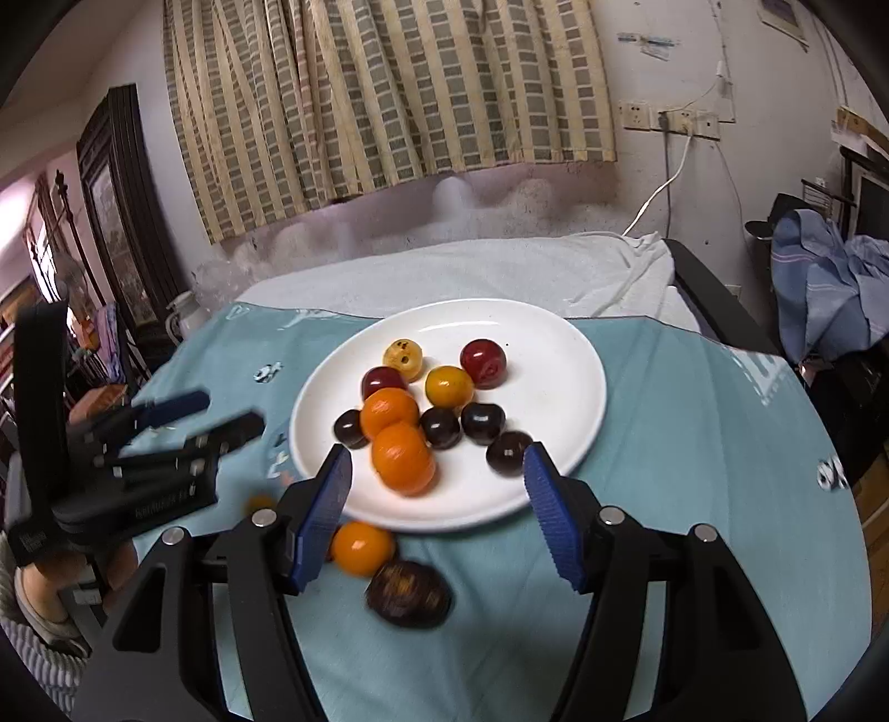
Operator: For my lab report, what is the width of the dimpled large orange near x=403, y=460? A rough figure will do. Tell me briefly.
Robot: 4cm wide.
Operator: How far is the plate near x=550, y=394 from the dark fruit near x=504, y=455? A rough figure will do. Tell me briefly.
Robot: Close to 8cm.
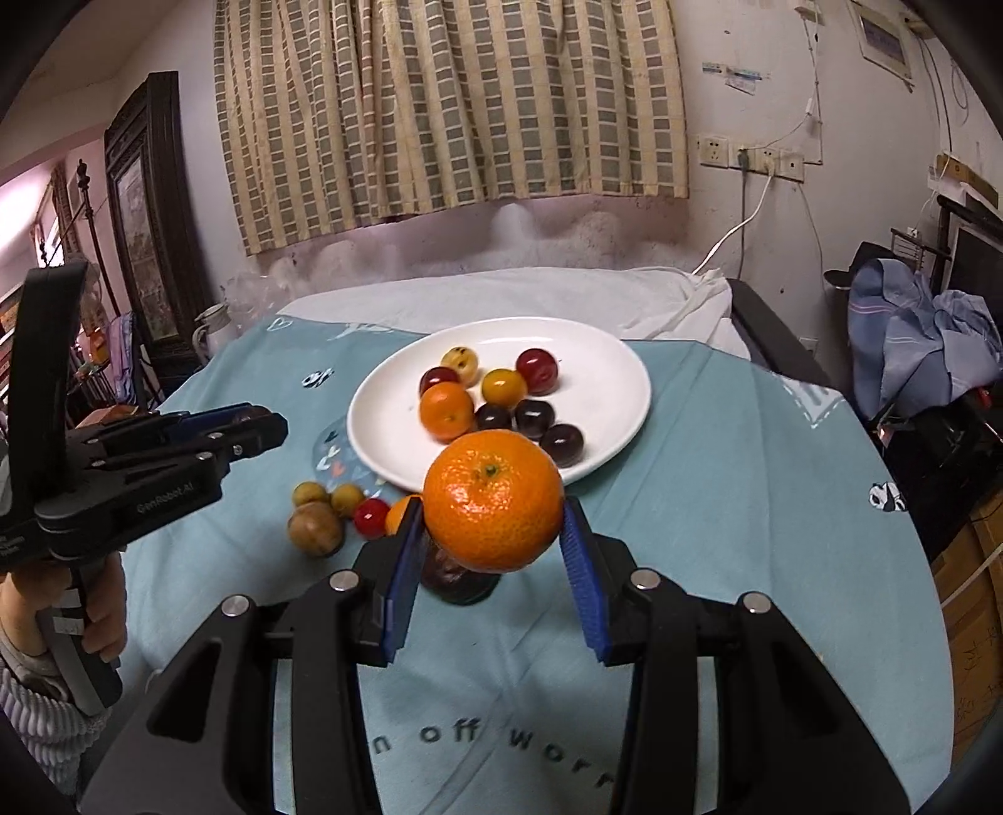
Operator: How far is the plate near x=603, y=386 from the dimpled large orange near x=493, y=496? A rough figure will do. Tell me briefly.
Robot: Close to 25cm.
